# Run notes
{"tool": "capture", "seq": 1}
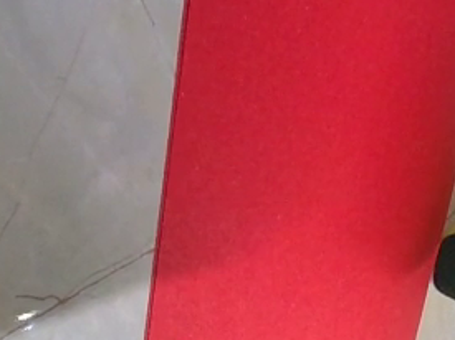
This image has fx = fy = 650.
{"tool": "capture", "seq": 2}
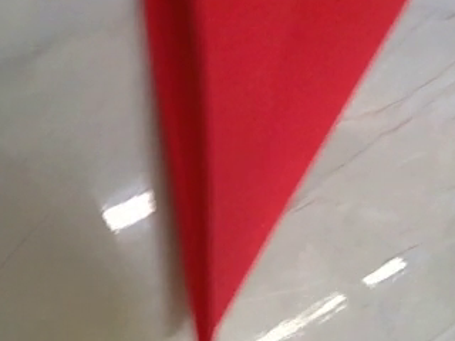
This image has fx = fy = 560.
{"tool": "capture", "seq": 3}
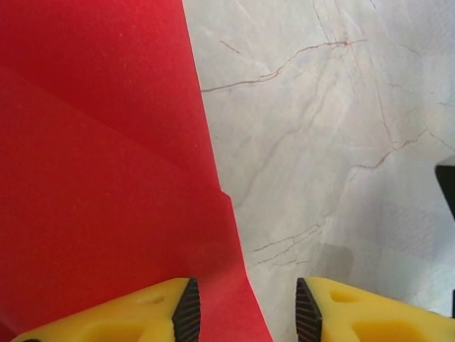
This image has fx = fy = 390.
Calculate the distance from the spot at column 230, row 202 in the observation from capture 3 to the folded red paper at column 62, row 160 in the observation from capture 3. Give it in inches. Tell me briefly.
Straight line: 1.8 inches.
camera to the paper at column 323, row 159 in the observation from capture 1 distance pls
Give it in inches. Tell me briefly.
Depth: 5.2 inches.
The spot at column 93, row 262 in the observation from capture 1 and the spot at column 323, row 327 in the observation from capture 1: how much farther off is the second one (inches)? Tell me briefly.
About 2.1 inches further away.
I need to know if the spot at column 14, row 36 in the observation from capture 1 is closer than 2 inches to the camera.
no
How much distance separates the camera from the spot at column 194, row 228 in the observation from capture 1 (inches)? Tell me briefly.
Maybe 4.3 inches.
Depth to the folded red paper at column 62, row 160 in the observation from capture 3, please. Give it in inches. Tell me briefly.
2.8 inches from the camera.
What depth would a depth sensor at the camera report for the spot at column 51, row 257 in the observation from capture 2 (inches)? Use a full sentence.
The camera is 3.3 inches from the spot at column 51, row 257 in the observation from capture 2.
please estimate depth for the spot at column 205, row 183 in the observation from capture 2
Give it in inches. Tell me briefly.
It's about 3.8 inches away.
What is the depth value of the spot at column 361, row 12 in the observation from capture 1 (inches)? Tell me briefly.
5.0 inches, roughly.
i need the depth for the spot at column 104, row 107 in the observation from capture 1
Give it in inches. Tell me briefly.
It's about 3.5 inches away.
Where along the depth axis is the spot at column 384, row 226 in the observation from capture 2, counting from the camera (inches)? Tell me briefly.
Estimated at 5.2 inches.
